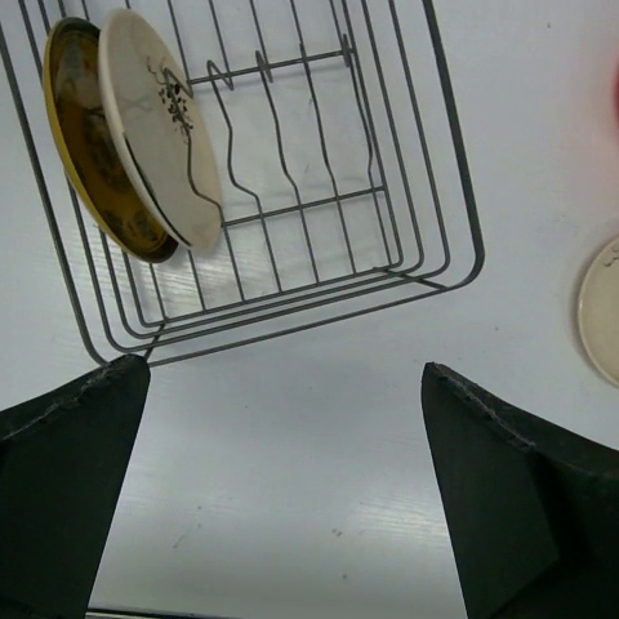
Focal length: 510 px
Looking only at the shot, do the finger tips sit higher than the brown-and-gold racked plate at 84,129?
Nope.

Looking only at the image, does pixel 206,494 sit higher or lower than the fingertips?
In the image, pixel 206,494 appears lower than the fingertips.

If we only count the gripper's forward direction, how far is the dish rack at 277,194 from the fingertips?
Estimated 25.4 centimeters.

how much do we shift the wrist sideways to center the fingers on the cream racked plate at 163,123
I'd say 8.3 centimeters to the left.

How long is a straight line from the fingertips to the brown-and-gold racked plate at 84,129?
I estimate 21.6 centimeters.

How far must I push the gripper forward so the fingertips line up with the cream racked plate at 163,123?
21.1 centimeters forward.

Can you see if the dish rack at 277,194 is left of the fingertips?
Yep

